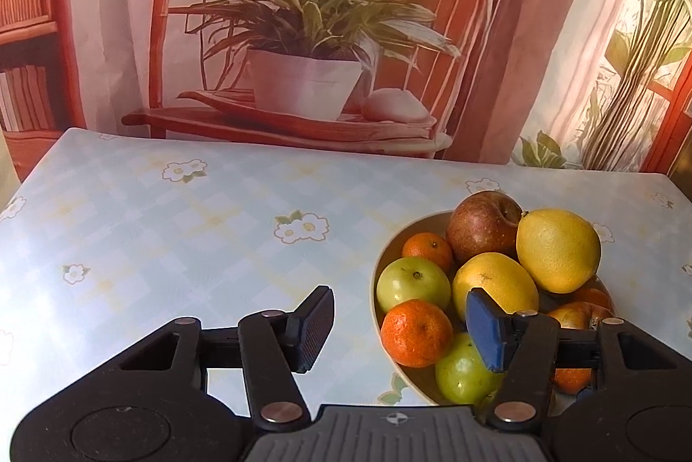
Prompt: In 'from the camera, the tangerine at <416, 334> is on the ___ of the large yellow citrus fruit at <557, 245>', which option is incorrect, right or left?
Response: right

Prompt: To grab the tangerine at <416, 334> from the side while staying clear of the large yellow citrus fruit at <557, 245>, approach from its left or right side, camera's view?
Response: left

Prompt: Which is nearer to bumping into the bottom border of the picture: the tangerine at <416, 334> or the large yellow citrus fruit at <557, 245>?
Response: the tangerine

